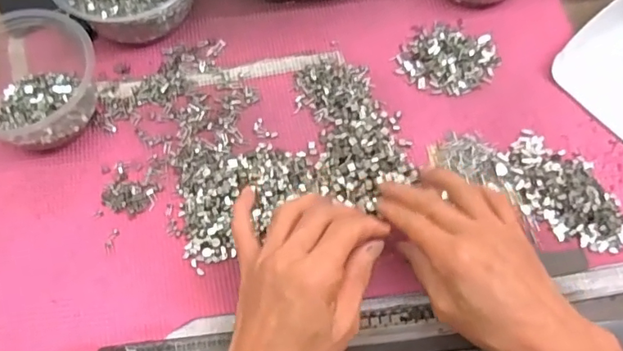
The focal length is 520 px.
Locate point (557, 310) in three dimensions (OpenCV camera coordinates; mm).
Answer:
(144, 80, 316)

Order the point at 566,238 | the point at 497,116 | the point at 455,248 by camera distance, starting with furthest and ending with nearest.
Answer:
the point at 497,116 → the point at 566,238 → the point at 455,248

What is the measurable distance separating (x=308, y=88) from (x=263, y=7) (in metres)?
0.103

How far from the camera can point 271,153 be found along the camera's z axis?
1.392 ft

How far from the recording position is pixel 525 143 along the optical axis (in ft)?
1.434

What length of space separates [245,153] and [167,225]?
0.085m

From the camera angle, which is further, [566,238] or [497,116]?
[497,116]

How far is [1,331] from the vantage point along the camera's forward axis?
0.358 m

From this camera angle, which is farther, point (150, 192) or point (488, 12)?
point (488, 12)

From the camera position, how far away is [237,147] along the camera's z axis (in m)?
0.428

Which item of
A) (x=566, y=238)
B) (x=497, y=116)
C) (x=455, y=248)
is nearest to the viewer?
(x=455, y=248)

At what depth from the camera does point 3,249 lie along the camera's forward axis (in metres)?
0.389

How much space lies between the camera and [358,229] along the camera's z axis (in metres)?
0.323

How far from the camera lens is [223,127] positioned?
1.431 ft

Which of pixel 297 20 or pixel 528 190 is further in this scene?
pixel 297 20

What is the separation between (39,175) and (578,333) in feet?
1.325

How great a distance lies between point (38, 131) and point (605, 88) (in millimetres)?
473

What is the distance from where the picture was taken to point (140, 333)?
36.3cm

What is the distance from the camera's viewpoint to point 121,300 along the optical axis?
37.5cm

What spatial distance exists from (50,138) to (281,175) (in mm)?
187

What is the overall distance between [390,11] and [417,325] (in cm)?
28.9

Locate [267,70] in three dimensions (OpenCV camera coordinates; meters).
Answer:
(-0.041, -0.093, 0.465)

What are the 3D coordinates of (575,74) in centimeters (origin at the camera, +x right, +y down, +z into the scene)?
(22.2, -8.5, 46.2)
